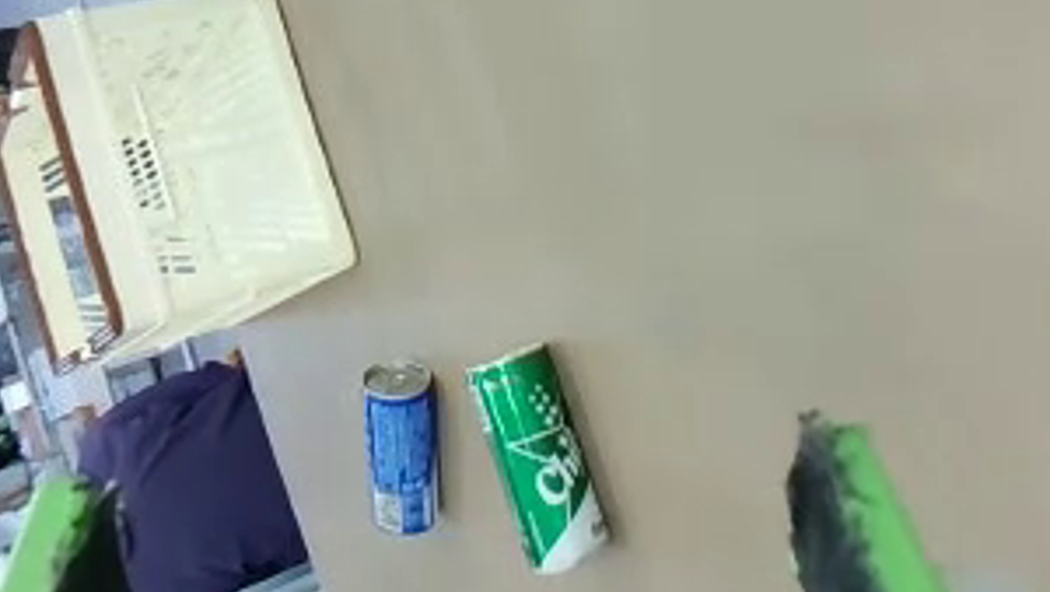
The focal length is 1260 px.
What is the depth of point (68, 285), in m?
1.25
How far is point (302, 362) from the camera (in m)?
1.18
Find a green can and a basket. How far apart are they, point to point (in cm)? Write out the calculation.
Green can: at (519, 390), depth ≈ 74.7 cm
Basket: at (169, 190), depth ≈ 95.1 cm
Offset across the image ≈ 28.5 cm
Depth offset = 95.1 − 74.7 = 20.4 cm
Distance = √(offset across the image² + depth offset²) = √(28.5² + 20.4²) = 35.0 cm
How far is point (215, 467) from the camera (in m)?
2.36
